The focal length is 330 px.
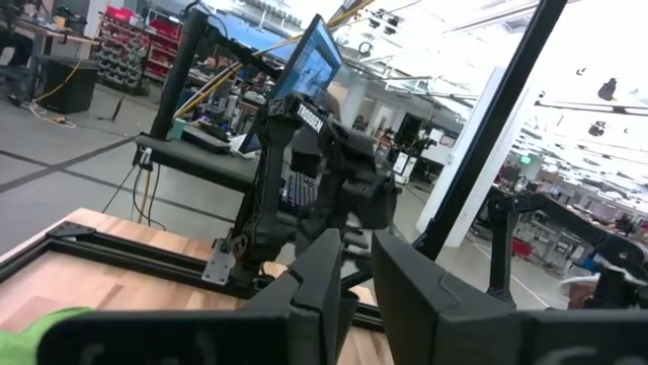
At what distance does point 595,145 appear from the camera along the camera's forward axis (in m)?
4.112

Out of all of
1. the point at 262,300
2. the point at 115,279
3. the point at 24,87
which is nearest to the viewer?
the point at 262,300

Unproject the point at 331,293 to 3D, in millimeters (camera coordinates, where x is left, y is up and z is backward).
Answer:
(-1, -23, -71)

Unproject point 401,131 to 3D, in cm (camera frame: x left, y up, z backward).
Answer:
(-114.2, 83.4, -502.4)

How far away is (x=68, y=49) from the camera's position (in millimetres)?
3721

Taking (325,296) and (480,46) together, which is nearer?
(325,296)

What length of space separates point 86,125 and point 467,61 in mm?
4856

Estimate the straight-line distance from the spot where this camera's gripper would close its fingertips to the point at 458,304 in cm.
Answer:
5.2

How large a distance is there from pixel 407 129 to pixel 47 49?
178.67 inches

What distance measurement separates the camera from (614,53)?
3.471m

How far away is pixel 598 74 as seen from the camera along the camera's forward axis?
3.688 meters

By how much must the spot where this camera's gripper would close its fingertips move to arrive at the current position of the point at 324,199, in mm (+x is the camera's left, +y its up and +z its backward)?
(14, -2, -399)

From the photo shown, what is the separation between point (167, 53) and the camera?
430.3cm

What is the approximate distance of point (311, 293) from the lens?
0.210 ft

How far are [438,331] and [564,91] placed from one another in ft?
16.311

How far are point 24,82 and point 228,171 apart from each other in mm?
3810

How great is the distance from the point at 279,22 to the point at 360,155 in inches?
178.05

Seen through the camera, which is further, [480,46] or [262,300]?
[480,46]

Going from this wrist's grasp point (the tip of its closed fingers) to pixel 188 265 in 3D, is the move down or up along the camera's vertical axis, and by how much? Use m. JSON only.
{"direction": "down", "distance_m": 0.158}

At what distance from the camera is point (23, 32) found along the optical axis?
3.369 meters

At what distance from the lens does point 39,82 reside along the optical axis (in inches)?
134.79

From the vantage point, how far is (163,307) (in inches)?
23.18

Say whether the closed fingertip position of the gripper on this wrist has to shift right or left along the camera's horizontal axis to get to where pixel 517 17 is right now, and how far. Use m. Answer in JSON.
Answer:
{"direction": "right", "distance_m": 2.231}

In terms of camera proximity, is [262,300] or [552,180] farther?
[552,180]

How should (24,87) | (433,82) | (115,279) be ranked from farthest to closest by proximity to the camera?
(433,82) → (24,87) → (115,279)

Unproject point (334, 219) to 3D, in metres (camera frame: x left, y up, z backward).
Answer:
(-0.012, -0.051, -0.495)

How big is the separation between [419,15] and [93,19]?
4.177m
